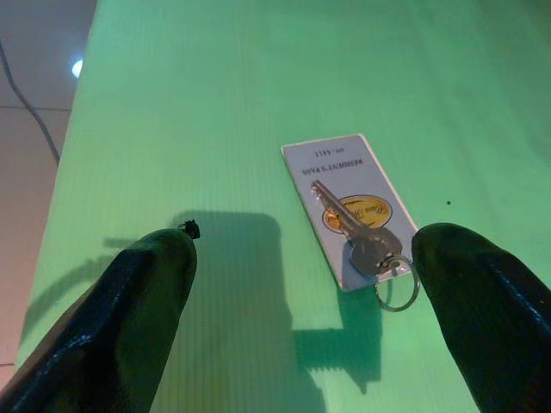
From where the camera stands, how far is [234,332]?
0.140 meters

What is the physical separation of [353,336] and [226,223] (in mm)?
74

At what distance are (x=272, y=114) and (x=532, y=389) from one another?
17.0 centimetres

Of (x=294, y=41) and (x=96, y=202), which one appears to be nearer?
(x=96, y=202)

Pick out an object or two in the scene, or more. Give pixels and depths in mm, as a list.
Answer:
- key (357, 237): 166 mm

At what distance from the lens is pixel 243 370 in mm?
134

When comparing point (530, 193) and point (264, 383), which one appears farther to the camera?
point (530, 193)

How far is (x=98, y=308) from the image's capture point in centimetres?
6.3

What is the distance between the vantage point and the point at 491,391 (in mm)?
71

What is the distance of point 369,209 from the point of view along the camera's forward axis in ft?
0.578

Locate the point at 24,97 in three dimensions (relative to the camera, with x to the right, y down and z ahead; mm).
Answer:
(-552, -240, 765)

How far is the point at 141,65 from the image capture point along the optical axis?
7.93 inches

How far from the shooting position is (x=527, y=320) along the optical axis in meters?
0.062

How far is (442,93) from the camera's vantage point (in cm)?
24.1

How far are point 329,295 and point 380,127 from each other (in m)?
0.112

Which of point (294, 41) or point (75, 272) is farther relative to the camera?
point (294, 41)

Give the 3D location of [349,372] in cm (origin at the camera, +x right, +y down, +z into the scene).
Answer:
(3.0, 6.7, 14.1)

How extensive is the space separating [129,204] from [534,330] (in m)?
0.151
